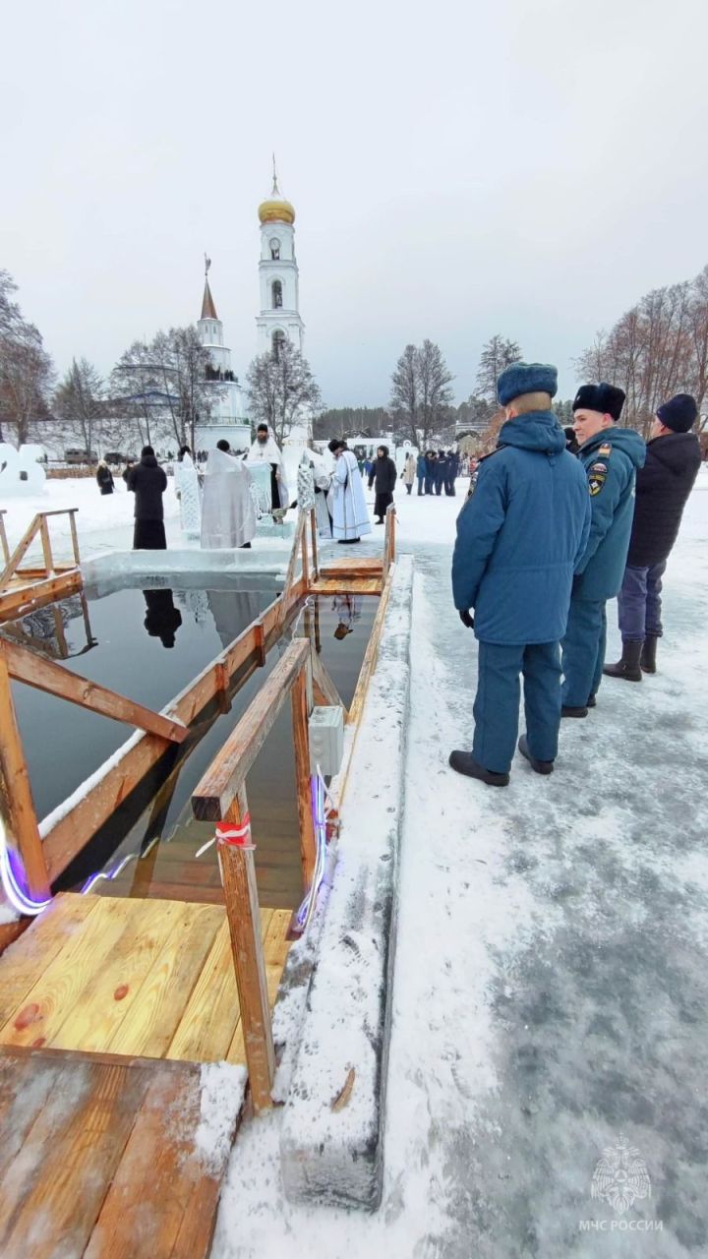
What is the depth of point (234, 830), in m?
1.148
